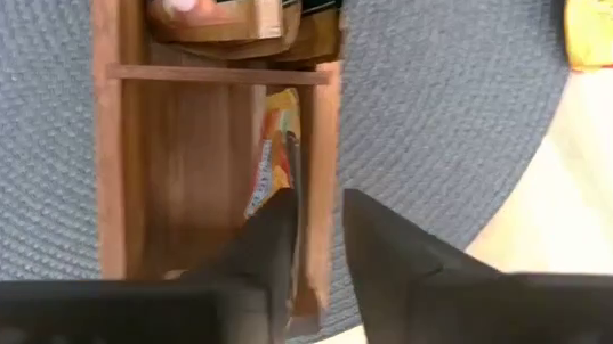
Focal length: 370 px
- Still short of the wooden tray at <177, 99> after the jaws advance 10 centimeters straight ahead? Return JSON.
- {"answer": false}
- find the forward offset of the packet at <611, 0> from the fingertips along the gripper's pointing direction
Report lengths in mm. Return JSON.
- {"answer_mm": 87}
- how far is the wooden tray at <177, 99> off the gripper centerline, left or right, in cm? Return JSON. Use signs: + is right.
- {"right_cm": -6}
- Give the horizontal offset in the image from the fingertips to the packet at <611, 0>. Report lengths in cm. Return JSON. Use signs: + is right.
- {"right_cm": 14}
